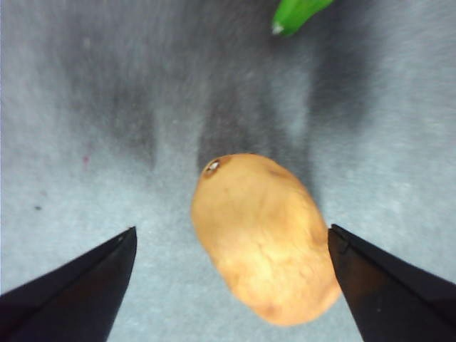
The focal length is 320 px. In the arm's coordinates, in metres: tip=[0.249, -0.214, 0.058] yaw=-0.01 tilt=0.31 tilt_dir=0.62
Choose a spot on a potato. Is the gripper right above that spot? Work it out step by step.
Potato: pixel (260, 227)
Spot straight below the gripper: (233, 236)
Offset right in the image: about 0.010 m
Offset up in the image: about 0.004 m
Image right, in the arm's axes = (cos(yaw), sin(yaw)) = (cos(-0.01), sin(-0.01)) = (1.000, -0.010)
Image up, in the arm's axes = (-sin(yaw), cos(yaw)) = (0.010, 1.000)
Move = offset right * image right + offset up * image up = 0.010 * (1.000, -0.010) + 0.004 * (0.010, 1.000) = (0.010, 0.004) m
Goal = tip + move = (0.249, -0.214) + (0.010, 0.004) = (0.259, -0.210) m
Length of the move = sqrt(0.010^2 + 0.004^2) = 0.011 m
Lined up (within 0.02 m)? 0.011 < 0.02, so yes
